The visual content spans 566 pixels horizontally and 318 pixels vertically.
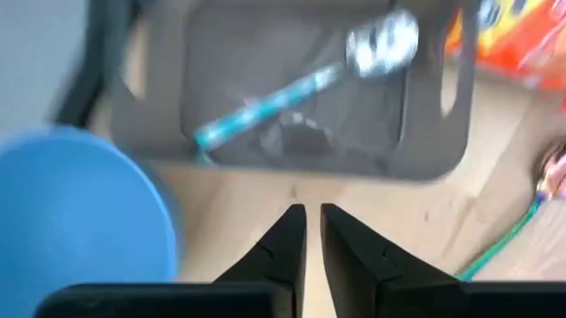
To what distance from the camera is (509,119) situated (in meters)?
0.24

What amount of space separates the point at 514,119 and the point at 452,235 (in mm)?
100

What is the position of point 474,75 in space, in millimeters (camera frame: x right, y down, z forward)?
(143, -62, 234)

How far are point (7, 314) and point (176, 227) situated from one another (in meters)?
0.12

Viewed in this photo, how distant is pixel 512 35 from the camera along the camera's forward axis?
7.74 inches

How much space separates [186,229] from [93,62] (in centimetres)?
15.4

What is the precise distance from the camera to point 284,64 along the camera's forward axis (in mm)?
246

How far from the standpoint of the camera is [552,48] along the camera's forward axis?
0.638 feet

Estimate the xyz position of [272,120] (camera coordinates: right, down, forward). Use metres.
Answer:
(-0.008, -0.030, 0.246)

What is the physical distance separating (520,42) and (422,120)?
2.96 inches

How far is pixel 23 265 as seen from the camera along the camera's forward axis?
0.640 feet

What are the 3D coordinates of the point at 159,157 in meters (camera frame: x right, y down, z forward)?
(-0.100, -0.002, 0.253)

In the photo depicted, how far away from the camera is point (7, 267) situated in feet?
0.63

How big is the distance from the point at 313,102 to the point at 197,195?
11.8cm

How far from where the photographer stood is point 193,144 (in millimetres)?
252

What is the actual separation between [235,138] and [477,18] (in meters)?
0.18

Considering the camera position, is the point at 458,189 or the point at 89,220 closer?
the point at 89,220

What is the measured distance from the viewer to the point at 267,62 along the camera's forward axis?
246mm

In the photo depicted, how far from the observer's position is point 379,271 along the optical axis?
0.06 meters

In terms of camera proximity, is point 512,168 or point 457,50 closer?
point 457,50

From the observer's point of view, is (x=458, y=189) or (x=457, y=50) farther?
(x=458, y=189)
